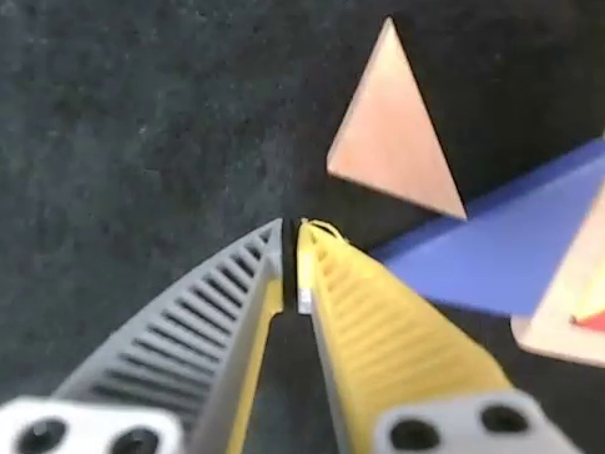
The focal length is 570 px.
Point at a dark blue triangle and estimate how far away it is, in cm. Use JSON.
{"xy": [495, 247], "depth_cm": 13.2}
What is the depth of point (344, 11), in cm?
11.8
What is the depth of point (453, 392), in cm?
8.0
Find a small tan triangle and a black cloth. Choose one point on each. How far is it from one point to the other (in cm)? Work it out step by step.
Small tan triangle: pixel (393, 127), depth ≈ 12.7 cm
Black cloth: pixel (122, 48), depth ≈ 12.1 cm
Difference across the image ≈ 6.1 cm
Depth difference = 12.7 - 12.1 = 0.6 cm
Total distance = sqrt(difference across the image^2 + depth difference^2) = sqrt(6.1^2 + 0.6^2) = 6.1 cm
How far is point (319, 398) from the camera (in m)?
0.163
